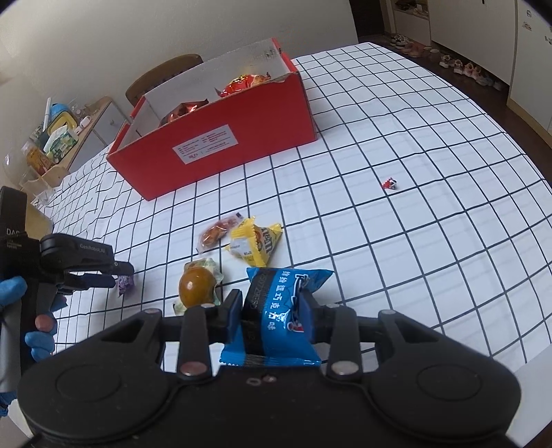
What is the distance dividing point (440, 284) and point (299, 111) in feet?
0.796

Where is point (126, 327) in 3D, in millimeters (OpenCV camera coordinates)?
(-50, 32, 75)

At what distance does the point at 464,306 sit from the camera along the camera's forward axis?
16.7 cm

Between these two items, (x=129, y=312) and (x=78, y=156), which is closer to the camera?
(x=129, y=312)

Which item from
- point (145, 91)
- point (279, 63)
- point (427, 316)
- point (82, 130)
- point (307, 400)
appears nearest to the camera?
point (307, 400)

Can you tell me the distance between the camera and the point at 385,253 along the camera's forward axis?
0.718ft

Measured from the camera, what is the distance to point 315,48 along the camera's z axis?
3.329 ft

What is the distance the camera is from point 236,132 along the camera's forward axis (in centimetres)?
29.6

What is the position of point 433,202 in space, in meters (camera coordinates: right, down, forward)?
(0.168, -0.033, 0.225)

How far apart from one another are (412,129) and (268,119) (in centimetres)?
19.1

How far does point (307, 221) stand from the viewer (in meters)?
0.265

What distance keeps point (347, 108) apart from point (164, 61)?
3.459ft

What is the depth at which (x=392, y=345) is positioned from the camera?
66mm

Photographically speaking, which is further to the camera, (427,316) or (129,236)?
(129,236)

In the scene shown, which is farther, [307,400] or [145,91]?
[145,91]

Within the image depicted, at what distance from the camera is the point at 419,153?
0.262 metres

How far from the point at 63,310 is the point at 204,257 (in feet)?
1.009

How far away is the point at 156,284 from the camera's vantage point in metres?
0.287

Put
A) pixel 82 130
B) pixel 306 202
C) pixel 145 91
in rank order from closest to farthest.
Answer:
1. pixel 306 202
2. pixel 82 130
3. pixel 145 91

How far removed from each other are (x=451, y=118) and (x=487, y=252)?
0.700 feet

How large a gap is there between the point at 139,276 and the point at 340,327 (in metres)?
0.296

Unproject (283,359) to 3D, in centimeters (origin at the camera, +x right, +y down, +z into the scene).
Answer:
(0.7, 6.6, 12.5)

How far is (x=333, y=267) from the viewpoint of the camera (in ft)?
0.752
